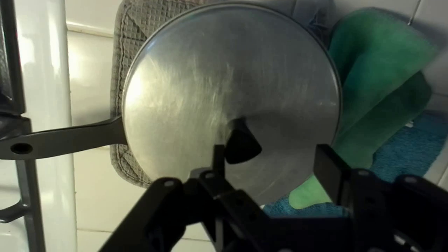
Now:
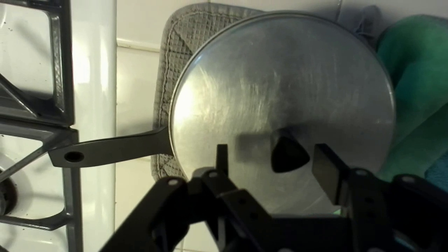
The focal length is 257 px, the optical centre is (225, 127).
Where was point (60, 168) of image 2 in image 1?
[12, 160]
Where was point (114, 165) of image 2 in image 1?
[71, 155]
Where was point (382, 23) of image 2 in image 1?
[335, 14]
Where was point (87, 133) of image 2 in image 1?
[40, 121]
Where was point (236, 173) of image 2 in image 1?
[191, 163]
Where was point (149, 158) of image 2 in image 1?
[108, 147]
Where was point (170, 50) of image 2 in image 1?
[124, 36]
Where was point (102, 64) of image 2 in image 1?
[51, 49]
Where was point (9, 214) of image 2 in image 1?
out of view
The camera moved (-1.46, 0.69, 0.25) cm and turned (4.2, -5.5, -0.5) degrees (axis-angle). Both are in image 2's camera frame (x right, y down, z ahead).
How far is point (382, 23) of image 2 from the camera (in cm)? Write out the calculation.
Same point in image 1: (335, 14)
Lens distortion: small
With the camera's turn undone = (335, 14) rotated by (-4.2, 5.5, 0.5) degrees = (363, 32)
Disparity in x = 363 − 382 = -19 px
Pixels from centre = 363 − 225 = 138 px
Depth = (focal length × move right − pixels from centre × move ahead) ÷ disparity = (257 × (-1.46) − 138 × 0.25) ÷ (-19) = (-375.22 − 34.5) ÷ (-19) = -409.72 ÷ (-19) = 21.6 cm
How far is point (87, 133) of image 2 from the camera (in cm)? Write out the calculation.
Same point in image 1: (40, 121)
Lens distortion: small
With the camera's turn undone = (40, 121) rotated by (-4.2, 5.5, 0.5) degrees = (75, 138)
Disparity in x = 75 − 87 = -12 px
Pixels from centre = 75 − 225 = -150 px
Depth = (focal length × move right − pixels from centre × move ahead) ÷ disparity = (257 × (-1.46) − (-150) × 0.25) ÷ (-12) = (-375.22 − (-37.5)) ÷ (-12) = -337.72 ÷ (-12) = 28.1 cm
